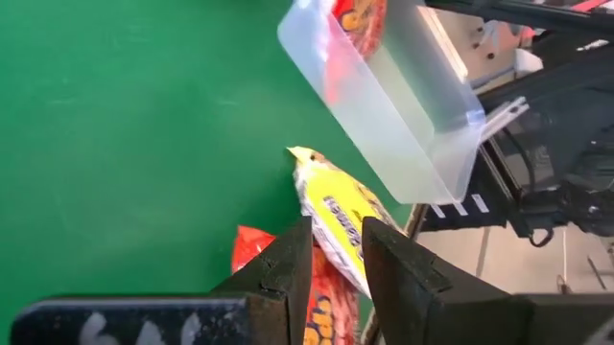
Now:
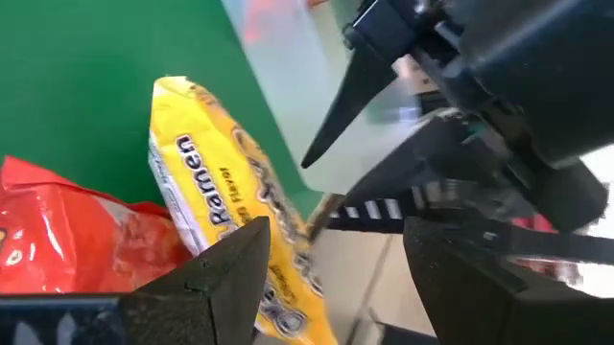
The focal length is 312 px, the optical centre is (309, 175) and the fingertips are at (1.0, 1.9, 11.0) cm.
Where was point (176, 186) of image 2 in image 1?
[325, 226]
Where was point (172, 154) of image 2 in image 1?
[321, 207]
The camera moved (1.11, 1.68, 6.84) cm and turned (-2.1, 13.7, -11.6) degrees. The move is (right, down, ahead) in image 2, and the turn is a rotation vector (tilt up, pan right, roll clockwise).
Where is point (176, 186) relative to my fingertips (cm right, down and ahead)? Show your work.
Same point in image 1: (325, 226)
Lens distortion: small
Without the rotation = (325, 226) rotated by (2.1, -13.7, 11.6) degrees = (241, 210)
Disparity in x = 241 - 176 = 65 px
Pixels from centre = 241 - 309 = -68 px
Depth = (focal length * move right - pixels from centre * move ahead) / disparity = (312 * 1.11 - (-68) * 6.84) / 65 = (346.32 - (-465.12)) / 65 = 811.44 / 65 = 12.5 cm
Right of the camera = (x - centre x) * depth / focal length = (176 - 309) * 12.5 / 312 = -5.3 cm
Down from the camera = (y - centre y) * depth / focal length = (186 - 175) * 12.5 / 312 = 0.4 cm
Offset = (right, down, depth) - fingertips = (-5.3, 0.4, 12.5) - (1.0, 1.9, 11.0) = (-6.3, -1.5, 1.5) cm
Between the fingers? no
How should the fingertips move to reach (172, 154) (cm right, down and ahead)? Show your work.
Same point in image 1: (321, 207)
Lens distortion: small
Without the rotation = (321, 207) rotated by (2.1, -13.7, 11.6) degrees = (240, 190)
Disparity in x = 240 - 172 = 68 px
Pixels from centre = 240 - 309 = -69 px
Depth = (focal length * move right - pixels from centre * move ahead) / disparity = (312 * 1.11 - (-69) * 6.84) / 68 = (346.32 - (-471.96)) / 68 = 818.28 / 68 = 12.0 cm
Right of the camera = (x - centre x) * depth / focal length = (172 - 309) * 12.0 / 312 = -5.3 cm
Down from the camera = (y - centre y) * depth / focal length = (154 - 175) * 12.0 / 312 = -0.8 cm
Offset = (right, down, depth) - fingertips = (-5.3, -0.8, 12.0) - (1.0, 1.9, 11.0) = (-6.3, -2.7, 1.0) cm
Between the fingers? no
